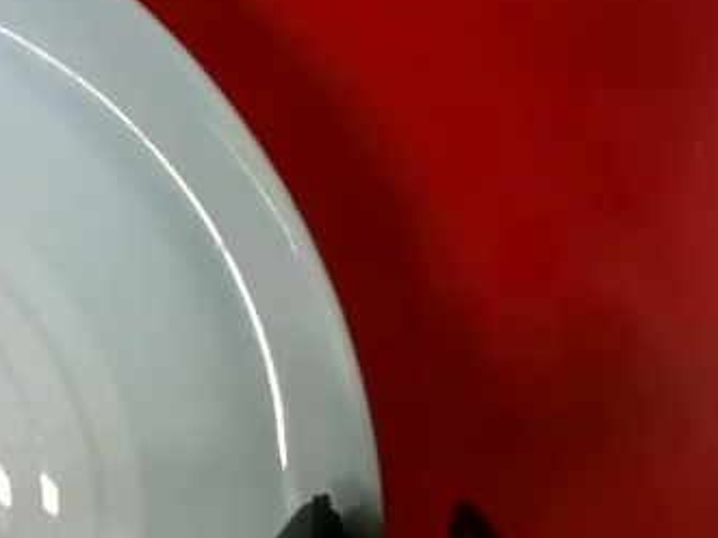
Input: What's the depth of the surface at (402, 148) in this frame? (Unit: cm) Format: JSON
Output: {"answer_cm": 11}
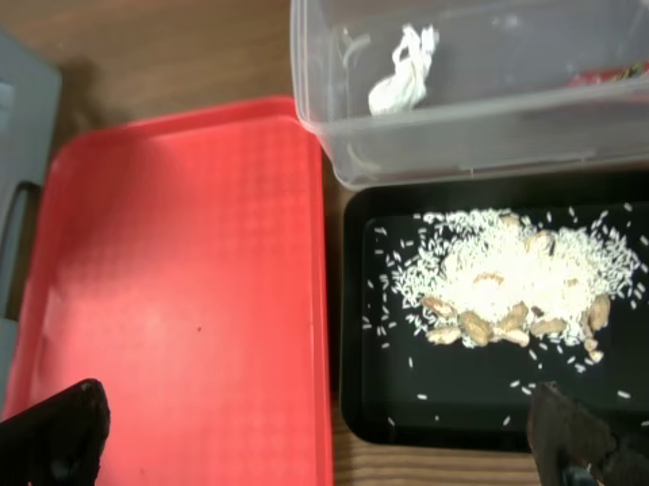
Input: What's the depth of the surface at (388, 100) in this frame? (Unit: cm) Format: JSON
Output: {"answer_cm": 38}
